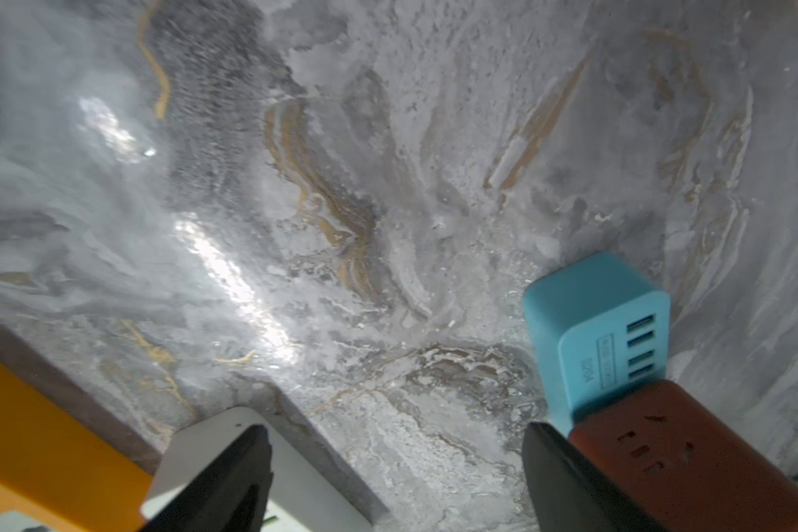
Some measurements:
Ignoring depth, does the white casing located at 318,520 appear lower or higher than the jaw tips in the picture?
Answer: Lower.
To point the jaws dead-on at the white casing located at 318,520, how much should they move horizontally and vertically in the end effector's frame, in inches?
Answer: Left by 1.8 inches, then down by 4.5 inches.
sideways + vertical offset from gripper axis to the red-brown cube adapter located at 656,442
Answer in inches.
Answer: Right by 4.2 inches, then down by 1.3 inches.
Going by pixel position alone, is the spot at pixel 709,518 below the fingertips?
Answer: Yes.
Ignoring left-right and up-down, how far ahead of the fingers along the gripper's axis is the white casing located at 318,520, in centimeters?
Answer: 3.7 centimeters.
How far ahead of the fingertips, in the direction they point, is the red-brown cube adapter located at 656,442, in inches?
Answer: 1.0 inches.
